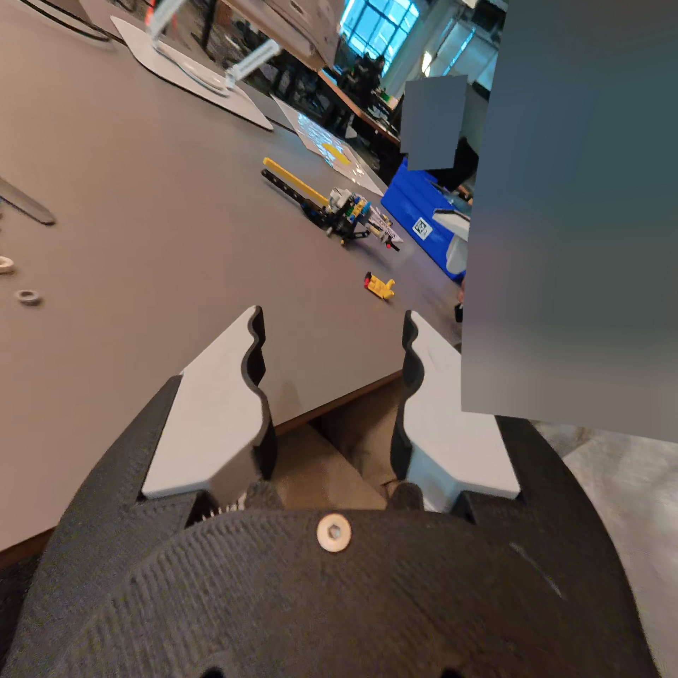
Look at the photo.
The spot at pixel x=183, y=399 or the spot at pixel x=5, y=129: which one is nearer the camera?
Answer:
spot at pixel x=183, y=399
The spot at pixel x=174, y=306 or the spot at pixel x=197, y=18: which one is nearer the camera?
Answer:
spot at pixel x=174, y=306
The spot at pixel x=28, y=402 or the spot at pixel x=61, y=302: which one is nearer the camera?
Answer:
spot at pixel x=28, y=402
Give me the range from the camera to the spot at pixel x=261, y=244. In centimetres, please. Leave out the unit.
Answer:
29.2
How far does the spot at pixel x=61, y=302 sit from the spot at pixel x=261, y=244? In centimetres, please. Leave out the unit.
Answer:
17.5
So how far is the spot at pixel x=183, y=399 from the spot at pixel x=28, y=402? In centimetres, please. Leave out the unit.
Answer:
9.5
